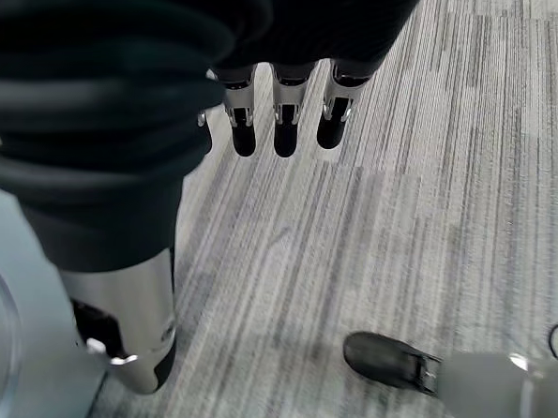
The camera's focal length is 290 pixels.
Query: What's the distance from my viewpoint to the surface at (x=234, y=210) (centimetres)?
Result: approximately 60.2 centimetres
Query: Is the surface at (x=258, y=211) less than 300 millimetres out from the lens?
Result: no
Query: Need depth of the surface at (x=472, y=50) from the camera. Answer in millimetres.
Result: approximately 708 millimetres
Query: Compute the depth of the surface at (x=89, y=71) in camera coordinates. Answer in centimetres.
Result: approximately 4.3 centimetres
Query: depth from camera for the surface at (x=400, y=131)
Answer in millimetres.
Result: approximately 643 millimetres
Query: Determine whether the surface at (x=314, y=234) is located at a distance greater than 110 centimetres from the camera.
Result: no
